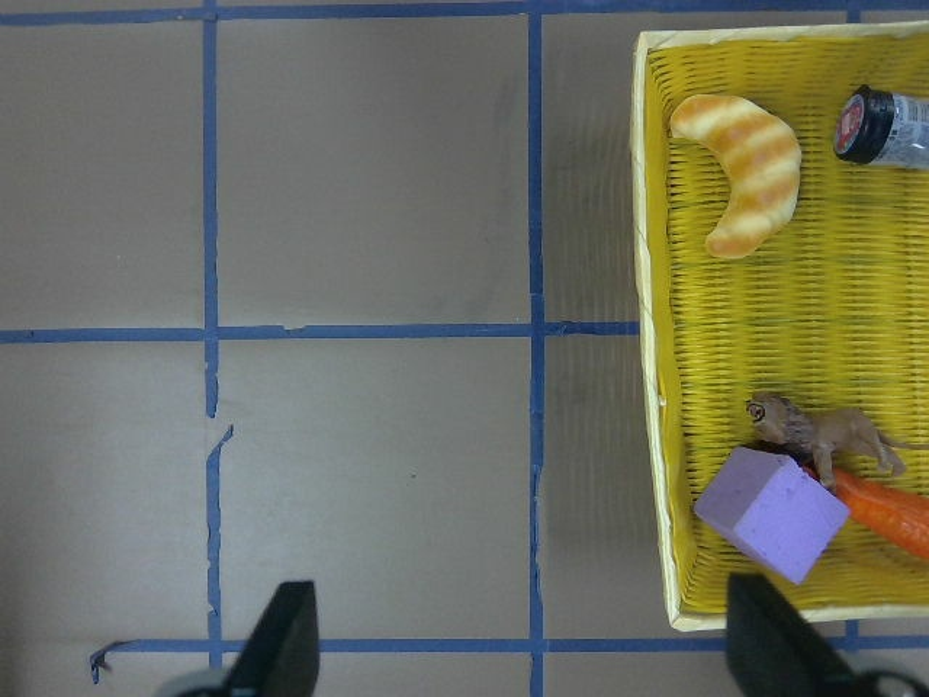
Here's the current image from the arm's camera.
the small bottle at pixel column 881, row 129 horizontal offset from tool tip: 10 inches to the right.
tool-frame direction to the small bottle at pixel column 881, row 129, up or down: Up.
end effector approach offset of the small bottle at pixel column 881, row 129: 12 inches.
